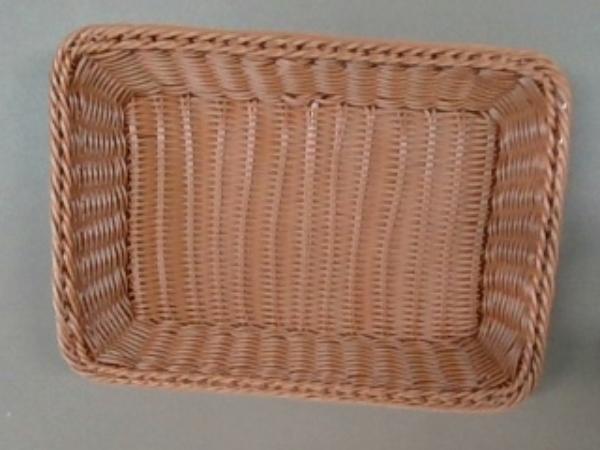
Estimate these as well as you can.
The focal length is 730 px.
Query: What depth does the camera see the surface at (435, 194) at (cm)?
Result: 54.5 cm from the camera.
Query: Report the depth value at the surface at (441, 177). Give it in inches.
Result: Estimated at 21.4 in.
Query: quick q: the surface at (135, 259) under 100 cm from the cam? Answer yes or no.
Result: yes
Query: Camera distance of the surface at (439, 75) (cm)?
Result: Around 50.3 cm.
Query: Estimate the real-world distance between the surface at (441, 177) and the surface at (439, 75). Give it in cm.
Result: Straight line: 7.7 cm.
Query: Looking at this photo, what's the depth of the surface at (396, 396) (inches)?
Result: 19.9 in from the camera.
